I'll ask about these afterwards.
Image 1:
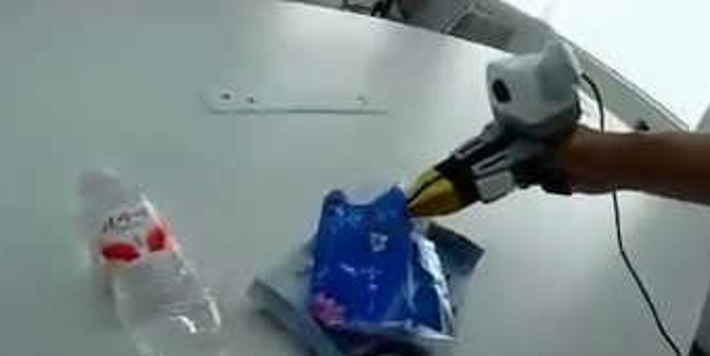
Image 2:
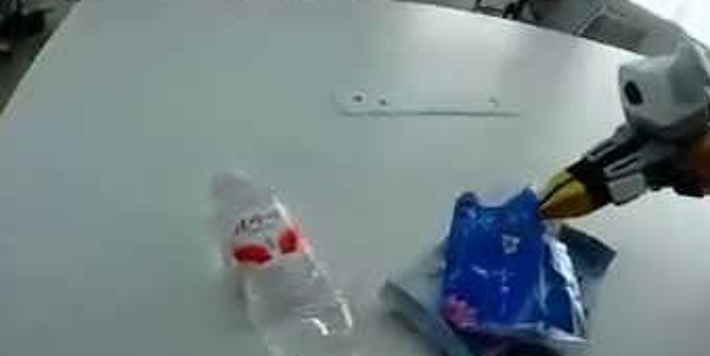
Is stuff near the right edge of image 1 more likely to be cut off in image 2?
Yes
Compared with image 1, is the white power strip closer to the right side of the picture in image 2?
Yes
